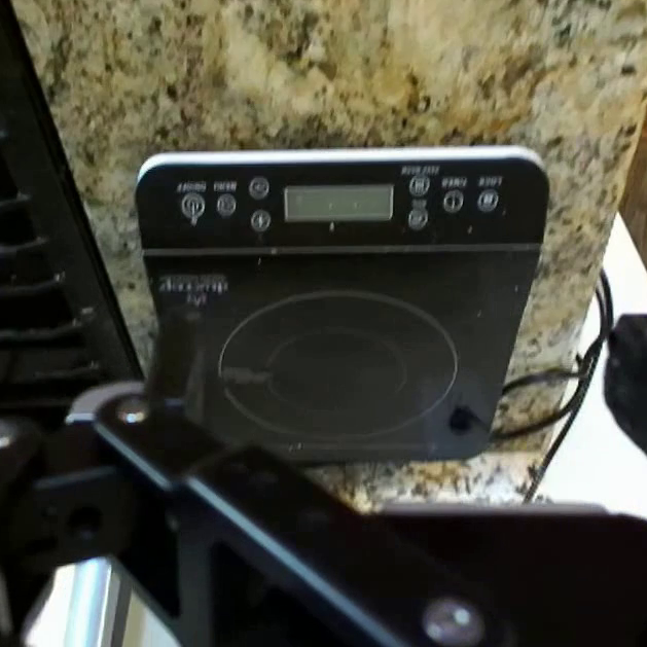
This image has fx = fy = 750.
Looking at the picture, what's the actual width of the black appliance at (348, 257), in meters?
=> Somewhere near 0.284 m.
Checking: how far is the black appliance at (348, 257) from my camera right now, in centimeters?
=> Estimated at 55.3 cm.
